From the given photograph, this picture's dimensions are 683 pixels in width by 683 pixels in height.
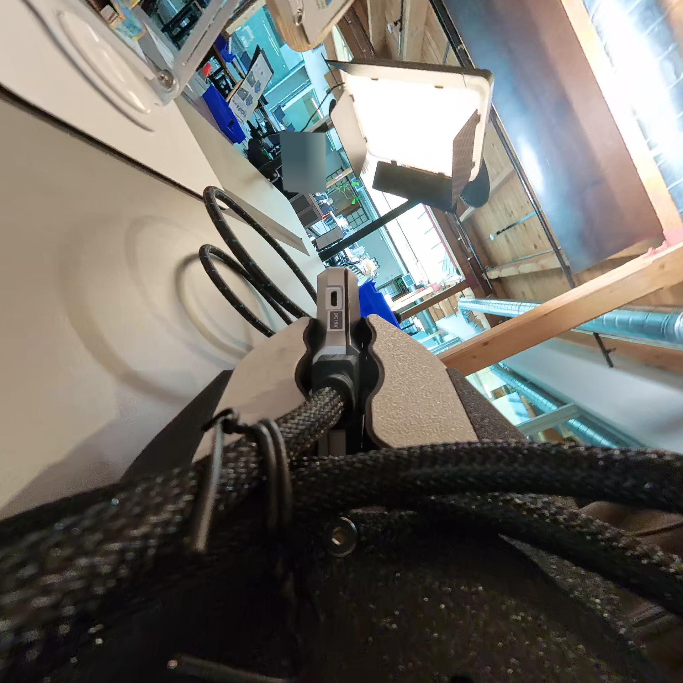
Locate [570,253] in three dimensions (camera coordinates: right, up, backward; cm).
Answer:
(150.6, 58.0, -188.8)

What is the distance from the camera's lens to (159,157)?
0.23 meters

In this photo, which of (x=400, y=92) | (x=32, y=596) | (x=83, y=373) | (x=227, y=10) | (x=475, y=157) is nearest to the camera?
(x=32, y=596)

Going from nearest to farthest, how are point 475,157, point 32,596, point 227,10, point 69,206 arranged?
point 32,596
point 69,206
point 227,10
point 475,157

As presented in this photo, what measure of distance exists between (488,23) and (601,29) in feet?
2.56

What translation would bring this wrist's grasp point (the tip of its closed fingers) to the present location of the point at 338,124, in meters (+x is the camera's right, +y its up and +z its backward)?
(-0.005, 0.422, -0.426)

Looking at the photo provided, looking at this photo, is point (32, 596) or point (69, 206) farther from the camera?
point (69, 206)

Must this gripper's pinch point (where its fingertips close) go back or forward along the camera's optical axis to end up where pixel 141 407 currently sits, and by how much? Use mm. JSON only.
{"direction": "back", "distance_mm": 22}

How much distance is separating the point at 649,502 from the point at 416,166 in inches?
30.08

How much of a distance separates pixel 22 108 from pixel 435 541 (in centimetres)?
24.3

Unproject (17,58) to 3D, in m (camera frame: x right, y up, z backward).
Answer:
(-0.166, 0.145, -0.147)

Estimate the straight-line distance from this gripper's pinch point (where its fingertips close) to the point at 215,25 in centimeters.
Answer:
33.4

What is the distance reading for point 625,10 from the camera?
119.5 cm

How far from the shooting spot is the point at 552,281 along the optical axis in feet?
13.63

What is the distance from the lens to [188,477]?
52mm

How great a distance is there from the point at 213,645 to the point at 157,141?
0.32m

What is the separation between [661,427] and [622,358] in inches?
50.77

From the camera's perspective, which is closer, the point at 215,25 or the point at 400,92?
the point at 215,25

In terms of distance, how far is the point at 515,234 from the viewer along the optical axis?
457.5 centimetres

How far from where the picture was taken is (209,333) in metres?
0.19

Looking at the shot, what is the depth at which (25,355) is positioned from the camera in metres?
0.09

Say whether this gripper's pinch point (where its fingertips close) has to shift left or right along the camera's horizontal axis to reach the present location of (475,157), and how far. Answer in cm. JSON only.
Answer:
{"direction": "right", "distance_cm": 26.1}

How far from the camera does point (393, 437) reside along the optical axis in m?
0.07

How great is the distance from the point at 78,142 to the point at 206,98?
251.5 centimetres

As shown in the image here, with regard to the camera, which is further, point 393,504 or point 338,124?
point 338,124

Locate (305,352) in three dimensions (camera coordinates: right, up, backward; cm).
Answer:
(-1.3, -0.4, -10.2)

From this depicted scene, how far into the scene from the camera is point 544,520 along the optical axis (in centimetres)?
4.9
